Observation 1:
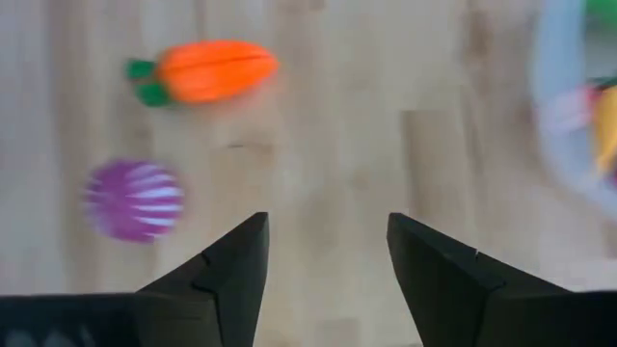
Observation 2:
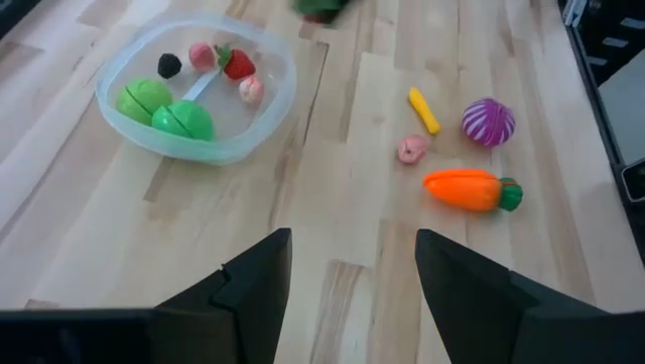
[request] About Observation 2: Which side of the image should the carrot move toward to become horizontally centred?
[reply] Left
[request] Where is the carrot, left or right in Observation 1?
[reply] Left
